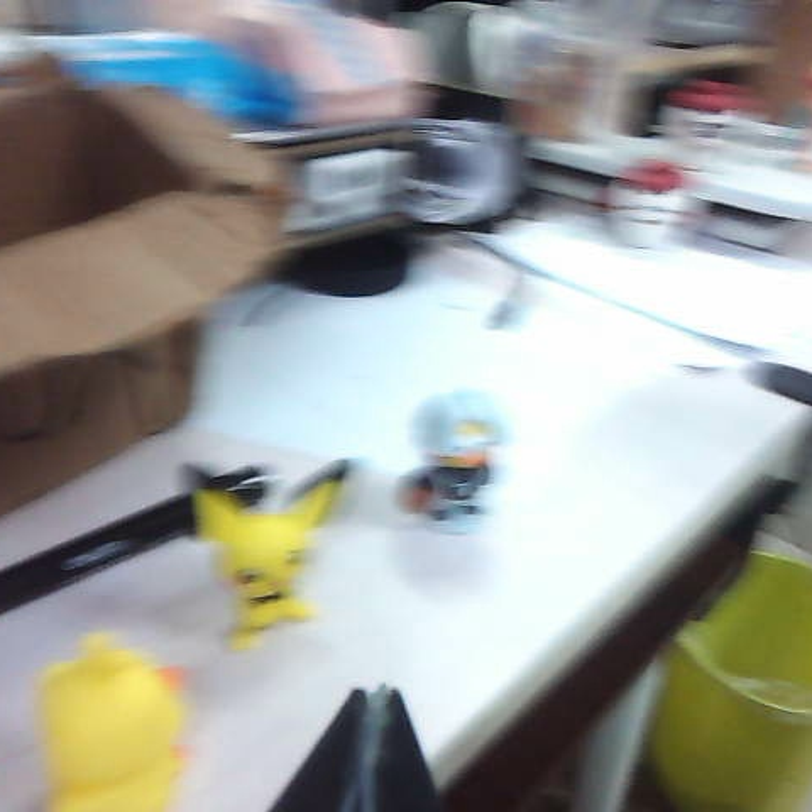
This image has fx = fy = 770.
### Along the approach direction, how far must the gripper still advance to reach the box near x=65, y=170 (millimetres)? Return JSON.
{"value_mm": 327}

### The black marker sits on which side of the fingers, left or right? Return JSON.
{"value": "left"}

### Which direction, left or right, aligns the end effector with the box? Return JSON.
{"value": "left"}

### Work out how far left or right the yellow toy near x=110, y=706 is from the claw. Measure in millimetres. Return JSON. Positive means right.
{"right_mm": -86}

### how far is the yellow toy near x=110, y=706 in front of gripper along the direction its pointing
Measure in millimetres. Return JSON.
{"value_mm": 81}

